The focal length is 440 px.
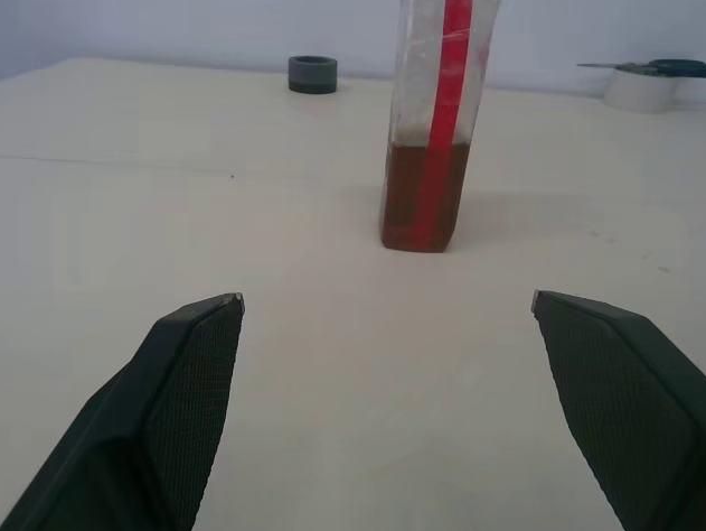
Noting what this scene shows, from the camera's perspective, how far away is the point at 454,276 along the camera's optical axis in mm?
248

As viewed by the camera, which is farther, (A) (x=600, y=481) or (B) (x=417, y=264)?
(B) (x=417, y=264)

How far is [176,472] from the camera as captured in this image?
6.5 centimetres

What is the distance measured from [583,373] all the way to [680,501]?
0.083 ft

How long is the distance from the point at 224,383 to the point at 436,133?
0.179m

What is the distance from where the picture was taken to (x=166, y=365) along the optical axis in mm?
66

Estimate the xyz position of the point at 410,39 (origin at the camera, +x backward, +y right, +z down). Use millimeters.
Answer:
(-205, 27, -105)

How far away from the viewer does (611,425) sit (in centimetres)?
7.3

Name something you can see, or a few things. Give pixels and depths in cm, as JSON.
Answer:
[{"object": "brown drink", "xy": [423, 198], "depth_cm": 24.5}]

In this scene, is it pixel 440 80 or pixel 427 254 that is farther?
pixel 427 254

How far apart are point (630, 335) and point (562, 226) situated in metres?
0.252

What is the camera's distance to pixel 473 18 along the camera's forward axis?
19.5cm

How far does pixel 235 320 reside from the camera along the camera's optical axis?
0.322 feet

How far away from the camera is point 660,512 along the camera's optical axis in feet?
0.207

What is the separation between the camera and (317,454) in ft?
0.440

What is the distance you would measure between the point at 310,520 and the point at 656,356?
93 mm

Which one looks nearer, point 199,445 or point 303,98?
point 199,445

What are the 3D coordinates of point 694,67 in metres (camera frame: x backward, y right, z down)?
(-0.591, 0.463, -0.269)
